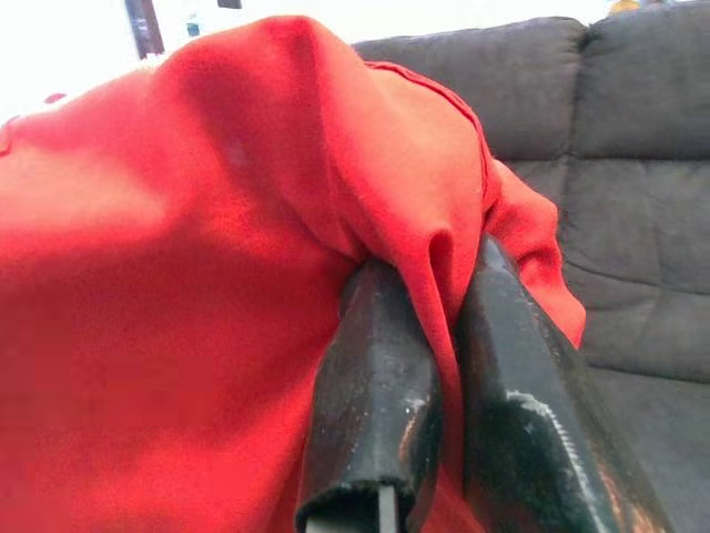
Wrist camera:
### I'm trying to tell which is farther from the camera, point x=135, y=298 or point x=382, y=191.
point x=135, y=298

### Depth of point x=483, y=281 from the viewer, in cm? Roughly is fine.
about 7 cm

### I want to know how far point x=509, y=233 is from point x=352, y=181. [cm] Roughly is fine.
about 5 cm

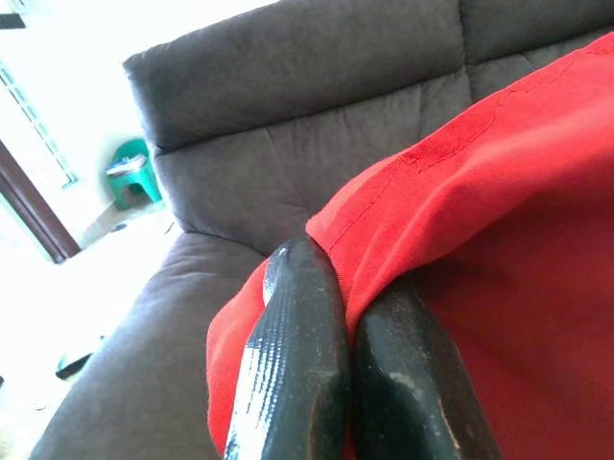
### I'm trying to tell which is farther from the camera, point x=172, y=319 or point x=134, y=443.
point x=172, y=319

### Depth of point x=448, y=250 from the viewer, in cm? Roughly is fine.
about 7 cm

### I want to know how far point x=172, y=319 is from point x=509, y=97. [cm] Roughly is fine.
about 57 cm

